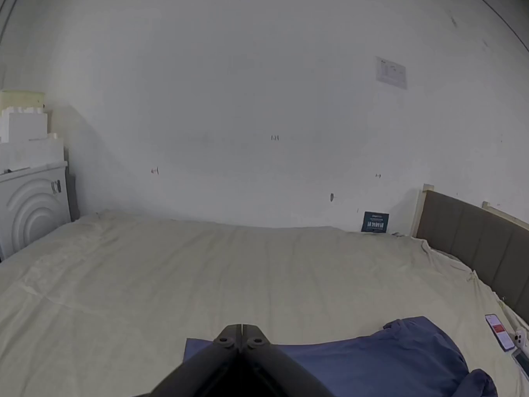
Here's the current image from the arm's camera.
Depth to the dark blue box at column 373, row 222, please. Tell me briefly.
45.4 in from the camera.

